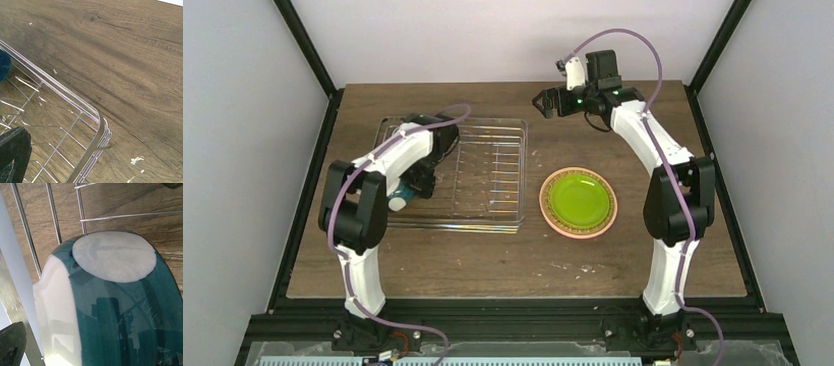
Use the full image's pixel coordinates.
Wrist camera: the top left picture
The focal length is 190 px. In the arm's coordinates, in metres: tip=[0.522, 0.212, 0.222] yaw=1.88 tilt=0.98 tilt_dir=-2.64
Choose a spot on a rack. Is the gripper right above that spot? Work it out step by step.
Rack: at (82, 109)
Where the gripper would land: (156, 163)
Gap right in the image ≈ -0.120 m
Gap up in the image ≈ 0.088 m
Image right, in the arm's axes = (cos(yaw), sin(yaw)) = (cos(1.88), sin(1.88)) = (-0.304, 0.953)
Image up, in the arm's axes = (-sin(yaw), cos(yaw)) = (-0.953, -0.304)
Move = gap right × image right + gap up × image up = -0.120 × (-0.304, 0.953) + 0.088 × (-0.953, -0.304) = (-0.047, -0.141) m
New position = tip + move = (0.522, 0.212) + (-0.047, -0.141) = (0.475, 0.071) m
Distance to move = √((-0.047)² + (-0.141)²) = 0.149 m
Lined up (within 0.02 m)? 0.149 ≥ 0.02, so no
